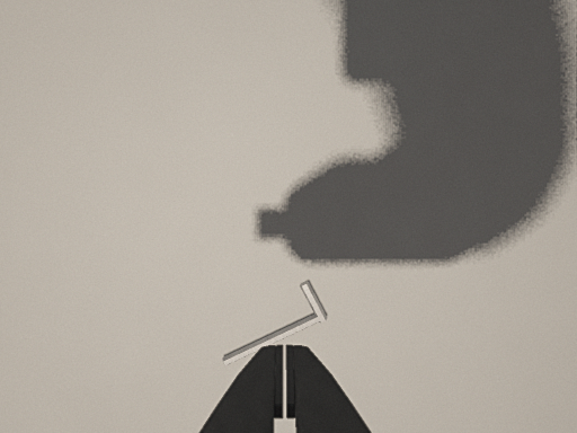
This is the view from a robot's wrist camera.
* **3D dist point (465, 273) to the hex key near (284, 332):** 94 millimeters
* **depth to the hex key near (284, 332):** 216 millimeters
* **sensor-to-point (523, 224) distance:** 210 millimeters
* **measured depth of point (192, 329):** 220 millimeters
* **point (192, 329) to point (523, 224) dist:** 170 millimeters
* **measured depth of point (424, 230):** 210 millimeters
